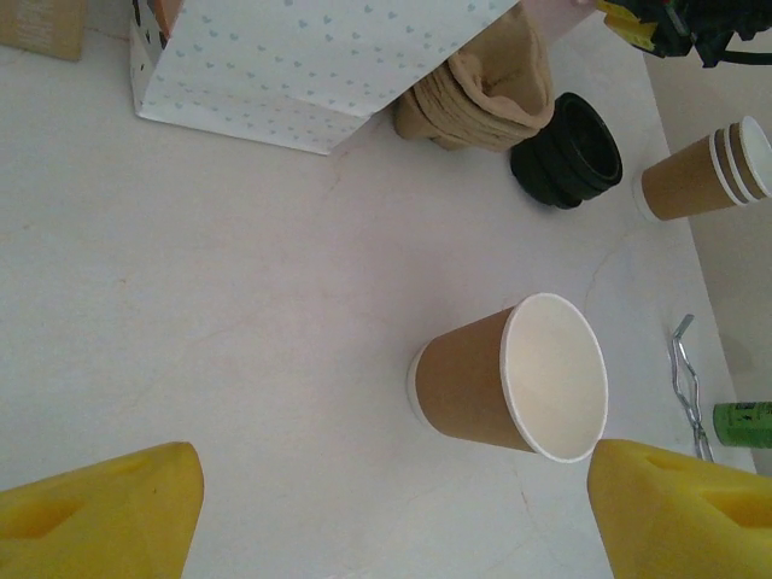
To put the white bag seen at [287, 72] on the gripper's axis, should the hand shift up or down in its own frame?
It's up in the gripper's frame.
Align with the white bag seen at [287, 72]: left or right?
That's left.
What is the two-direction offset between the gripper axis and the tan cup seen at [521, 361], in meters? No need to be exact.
Go 0.08 meters right and 0.10 meters down.
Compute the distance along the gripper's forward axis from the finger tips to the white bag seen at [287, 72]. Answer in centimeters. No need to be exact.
Still 17 centimeters.
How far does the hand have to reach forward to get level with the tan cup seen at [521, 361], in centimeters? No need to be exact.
Looks like 18 centimeters.
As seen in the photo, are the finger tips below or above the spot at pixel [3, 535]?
The finger tips appear above the spot at pixel [3, 535] in the photo.
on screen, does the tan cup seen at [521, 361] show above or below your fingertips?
In the image, the tan cup seen at [521, 361] is above the fingertips.
